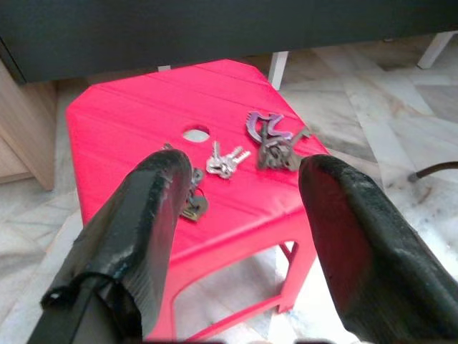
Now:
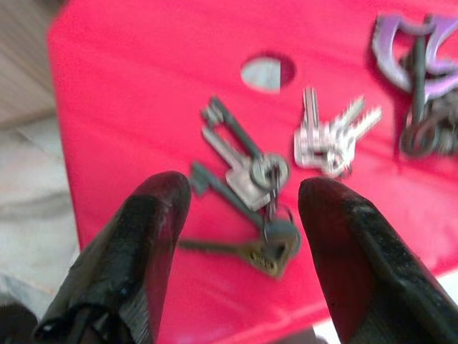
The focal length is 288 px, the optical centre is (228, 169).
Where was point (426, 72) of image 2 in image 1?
[268, 134]
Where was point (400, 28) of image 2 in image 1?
[258, 117]
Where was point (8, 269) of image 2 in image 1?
out of view
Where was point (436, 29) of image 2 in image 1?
[272, 118]
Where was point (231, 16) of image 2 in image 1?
[178, 107]
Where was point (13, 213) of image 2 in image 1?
out of view
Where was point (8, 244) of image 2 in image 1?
out of view
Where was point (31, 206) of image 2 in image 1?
out of view
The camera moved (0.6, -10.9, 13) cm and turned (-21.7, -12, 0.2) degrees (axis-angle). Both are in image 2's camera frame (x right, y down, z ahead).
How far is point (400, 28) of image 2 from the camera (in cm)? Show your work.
In image 1: (258, 117)
Lens distortion: small
With the camera's turn undone = (258, 117) rotated by (21.7, 12, -0.2) degrees = (332, -18)
Parallax in x = 332 − 400 = -68 px
Pixels from centre = 332 − 228 = 104 px
Depth = (focal length × move right − pixels from centre × move ahead) ÷ parallax = (288 × 0.6 − 104 × 13) ÷ (-68) = (172.8 − 1352) ÷ (-68) = -1179.2 ÷ (-68) = 17.3 cm
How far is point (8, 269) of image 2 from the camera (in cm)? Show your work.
In image 1: out of view, so can't triangulate
Depth by eye ≈ 61.1 cm
